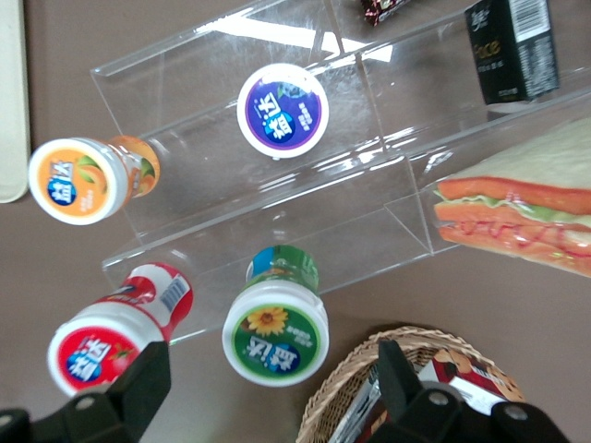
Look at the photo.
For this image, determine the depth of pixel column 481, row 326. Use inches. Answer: 17.1 inches
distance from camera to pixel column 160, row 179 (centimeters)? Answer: 39.2 centimeters
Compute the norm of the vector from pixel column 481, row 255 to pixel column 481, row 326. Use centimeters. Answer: 9.4 centimeters
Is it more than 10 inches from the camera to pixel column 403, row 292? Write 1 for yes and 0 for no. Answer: 1
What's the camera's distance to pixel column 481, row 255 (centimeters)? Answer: 41.2 centimeters
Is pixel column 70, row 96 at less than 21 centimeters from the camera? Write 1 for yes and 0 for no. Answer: 0
